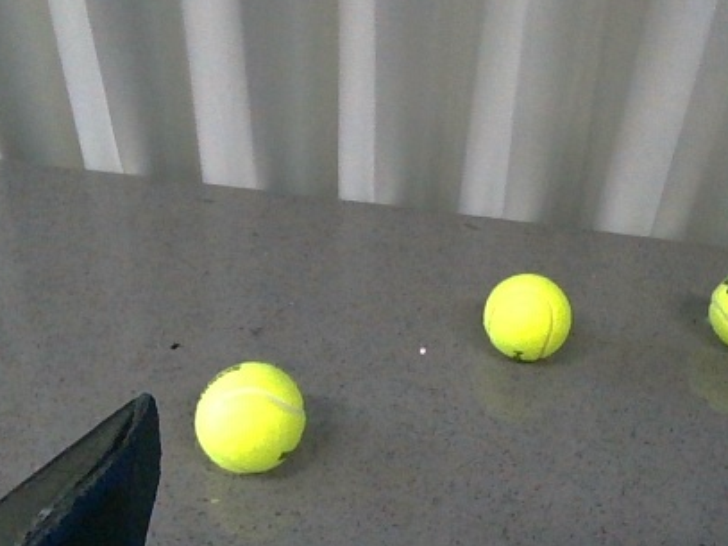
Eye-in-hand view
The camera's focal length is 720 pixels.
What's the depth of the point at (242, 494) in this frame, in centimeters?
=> 43.2
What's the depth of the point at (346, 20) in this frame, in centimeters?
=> 67.7
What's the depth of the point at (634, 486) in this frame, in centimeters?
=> 45.0
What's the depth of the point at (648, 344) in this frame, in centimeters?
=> 58.0
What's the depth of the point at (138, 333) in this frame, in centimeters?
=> 56.6
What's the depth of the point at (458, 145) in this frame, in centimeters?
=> 73.8
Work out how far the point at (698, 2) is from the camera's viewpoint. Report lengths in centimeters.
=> 60.7
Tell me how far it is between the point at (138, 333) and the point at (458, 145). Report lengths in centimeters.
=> 37.1
